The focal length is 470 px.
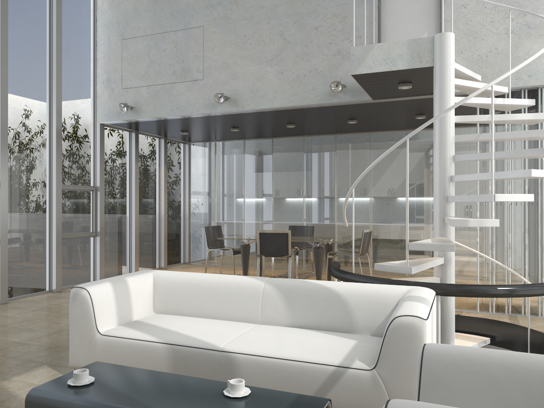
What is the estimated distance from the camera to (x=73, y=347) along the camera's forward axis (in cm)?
354

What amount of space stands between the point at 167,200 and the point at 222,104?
10.9ft

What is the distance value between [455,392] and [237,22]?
6211mm

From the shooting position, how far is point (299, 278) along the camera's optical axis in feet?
27.6

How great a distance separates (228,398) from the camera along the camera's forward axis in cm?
225

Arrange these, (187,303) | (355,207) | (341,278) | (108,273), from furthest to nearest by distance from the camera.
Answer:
1. (355,207)
2. (108,273)
3. (341,278)
4. (187,303)

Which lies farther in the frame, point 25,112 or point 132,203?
point 132,203

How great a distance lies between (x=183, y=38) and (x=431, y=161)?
4.79 metres

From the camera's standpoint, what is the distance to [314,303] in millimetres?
3558

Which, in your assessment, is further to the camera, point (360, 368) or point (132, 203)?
point (132, 203)

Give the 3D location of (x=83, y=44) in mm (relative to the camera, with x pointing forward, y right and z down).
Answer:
(7715, -3093, -2606)

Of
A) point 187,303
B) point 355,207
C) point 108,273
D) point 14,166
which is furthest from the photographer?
point 355,207

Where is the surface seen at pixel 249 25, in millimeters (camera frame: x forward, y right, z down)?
(6859, -321, -2595)

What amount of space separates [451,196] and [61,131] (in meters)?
5.67

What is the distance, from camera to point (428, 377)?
1.98 meters

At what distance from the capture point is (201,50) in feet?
23.5

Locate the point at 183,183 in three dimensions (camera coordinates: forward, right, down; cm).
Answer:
(1046, -196, -47)

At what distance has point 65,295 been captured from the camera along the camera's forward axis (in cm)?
682

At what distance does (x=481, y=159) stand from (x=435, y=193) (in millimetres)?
522

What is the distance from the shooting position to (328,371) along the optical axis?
2.80 m

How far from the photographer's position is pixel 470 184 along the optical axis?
8264mm

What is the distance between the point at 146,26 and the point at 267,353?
20.5 feet

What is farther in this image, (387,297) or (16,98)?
(16,98)
